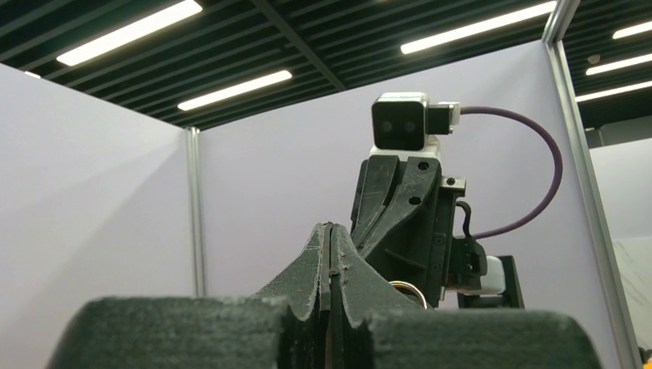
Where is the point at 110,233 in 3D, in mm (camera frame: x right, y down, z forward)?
(-513, 116, 858)

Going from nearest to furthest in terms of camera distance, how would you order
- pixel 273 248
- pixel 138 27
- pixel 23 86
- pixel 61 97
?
pixel 23 86
pixel 61 97
pixel 273 248
pixel 138 27

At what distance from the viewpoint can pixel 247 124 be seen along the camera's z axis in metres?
1.094

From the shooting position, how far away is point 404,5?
8.831 ft

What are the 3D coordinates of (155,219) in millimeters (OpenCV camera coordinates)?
(-465, 97, 985)

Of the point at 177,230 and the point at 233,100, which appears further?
the point at 233,100

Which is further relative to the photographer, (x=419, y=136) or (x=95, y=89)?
(x=95, y=89)

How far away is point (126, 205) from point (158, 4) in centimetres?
212.0

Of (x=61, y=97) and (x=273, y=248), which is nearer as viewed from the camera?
(x=61, y=97)

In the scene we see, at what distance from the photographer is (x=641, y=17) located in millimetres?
3091

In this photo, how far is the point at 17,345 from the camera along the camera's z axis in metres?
0.651

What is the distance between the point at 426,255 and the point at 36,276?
0.795 metres

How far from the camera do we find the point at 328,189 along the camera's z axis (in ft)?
3.185

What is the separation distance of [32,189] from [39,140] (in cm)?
10.4

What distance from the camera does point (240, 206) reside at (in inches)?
42.04

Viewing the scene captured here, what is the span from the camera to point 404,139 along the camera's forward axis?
11.25 inches

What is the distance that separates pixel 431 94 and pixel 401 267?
0.761 meters

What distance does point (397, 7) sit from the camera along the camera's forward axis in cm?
270.9

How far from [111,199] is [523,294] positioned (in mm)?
975

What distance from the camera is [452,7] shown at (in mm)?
2768

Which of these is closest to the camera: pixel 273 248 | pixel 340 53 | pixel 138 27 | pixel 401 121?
pixel 401 121

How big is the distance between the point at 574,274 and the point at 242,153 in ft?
2.931

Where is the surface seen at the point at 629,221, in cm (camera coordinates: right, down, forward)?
(295.6, 35.9, 339.2)
